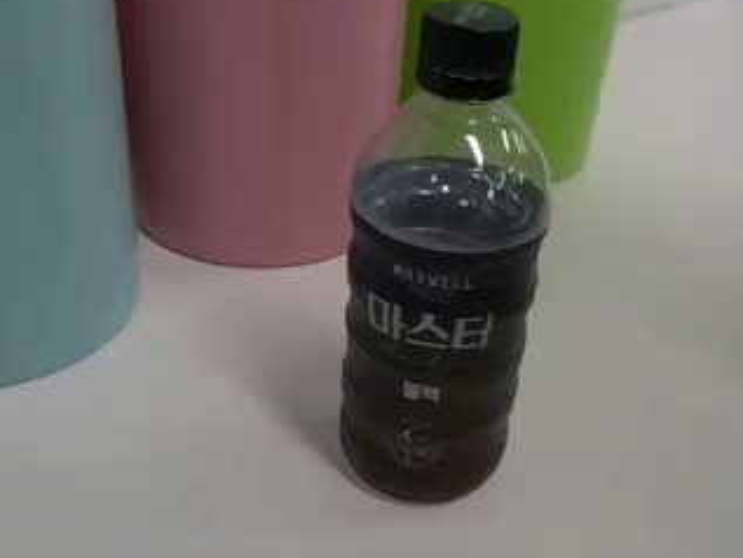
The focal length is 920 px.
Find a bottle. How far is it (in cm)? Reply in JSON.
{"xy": [448, 223], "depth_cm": 29.0}
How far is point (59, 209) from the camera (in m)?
0.378
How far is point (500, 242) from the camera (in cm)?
29.4
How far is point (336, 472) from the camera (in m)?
0.379
